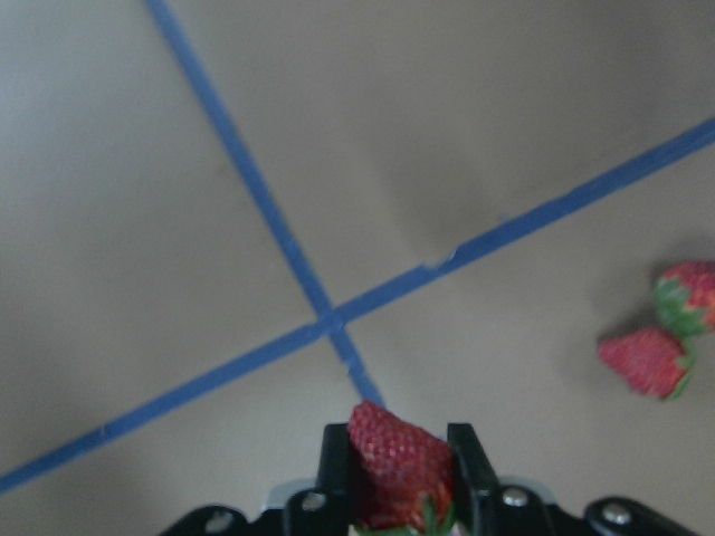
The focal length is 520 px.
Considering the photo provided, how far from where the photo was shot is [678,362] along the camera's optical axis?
210 mm

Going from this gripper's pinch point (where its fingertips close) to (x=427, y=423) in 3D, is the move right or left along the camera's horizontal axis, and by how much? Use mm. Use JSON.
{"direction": "right", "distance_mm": 21}

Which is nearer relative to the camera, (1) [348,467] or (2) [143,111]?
(1) [348,467]

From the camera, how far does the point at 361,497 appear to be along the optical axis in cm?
13.3

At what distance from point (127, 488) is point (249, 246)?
0.15 meters

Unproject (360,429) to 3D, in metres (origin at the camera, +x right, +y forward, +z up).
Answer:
(0.000, 0.146, -0.045)

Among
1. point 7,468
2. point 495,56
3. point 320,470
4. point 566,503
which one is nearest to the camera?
point 320,470

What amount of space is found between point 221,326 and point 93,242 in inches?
3.09

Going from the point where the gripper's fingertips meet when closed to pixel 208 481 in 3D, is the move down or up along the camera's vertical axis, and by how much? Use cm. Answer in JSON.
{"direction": "down", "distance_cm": 5.3}

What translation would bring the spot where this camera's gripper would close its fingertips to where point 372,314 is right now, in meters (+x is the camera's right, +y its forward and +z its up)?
(-0.006, 0.090, 0.036)

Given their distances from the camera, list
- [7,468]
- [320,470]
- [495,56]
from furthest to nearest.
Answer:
[7,468], [495,56], [320,470]

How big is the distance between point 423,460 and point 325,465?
0.084 ft

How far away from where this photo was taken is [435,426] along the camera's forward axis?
0.25 meters

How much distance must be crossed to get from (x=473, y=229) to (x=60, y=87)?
213 millimetres

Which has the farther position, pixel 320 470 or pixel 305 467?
pixel 305 467

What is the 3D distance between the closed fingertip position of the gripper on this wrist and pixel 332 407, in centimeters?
10.2

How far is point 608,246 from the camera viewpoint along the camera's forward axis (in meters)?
0.23

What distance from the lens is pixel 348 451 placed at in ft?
0.47

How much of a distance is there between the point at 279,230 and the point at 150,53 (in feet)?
0.34

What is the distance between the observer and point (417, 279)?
24.6 cm

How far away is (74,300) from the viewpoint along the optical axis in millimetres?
269

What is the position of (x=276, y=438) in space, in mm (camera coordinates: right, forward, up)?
(-42, 264, -86)

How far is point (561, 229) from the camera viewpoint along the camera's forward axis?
236mm

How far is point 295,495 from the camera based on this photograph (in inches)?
4.54

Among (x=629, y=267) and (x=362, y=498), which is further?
(x=629, y=267)

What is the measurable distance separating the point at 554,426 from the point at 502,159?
12.8 cm

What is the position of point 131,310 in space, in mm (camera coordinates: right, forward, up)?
(-116, 265, -21)
